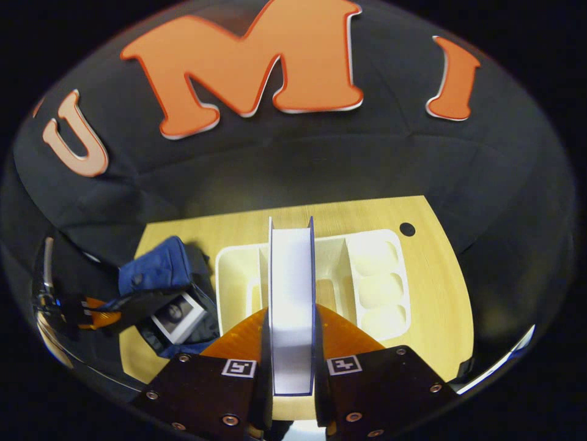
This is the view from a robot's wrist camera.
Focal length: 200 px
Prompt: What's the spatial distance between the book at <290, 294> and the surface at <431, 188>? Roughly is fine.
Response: Roughly 26 inches in a straight line.

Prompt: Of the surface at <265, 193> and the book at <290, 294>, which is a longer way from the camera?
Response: The surface at <265, 193> is further away.

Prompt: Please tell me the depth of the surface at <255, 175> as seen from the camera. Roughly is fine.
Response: Roughly 17 inches from the viewpoint.

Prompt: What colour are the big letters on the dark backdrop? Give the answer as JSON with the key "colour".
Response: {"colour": "orange"}

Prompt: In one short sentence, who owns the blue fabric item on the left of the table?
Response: I can't tell from the photo who owns it.

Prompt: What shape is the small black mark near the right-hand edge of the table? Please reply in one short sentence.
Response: It is round.

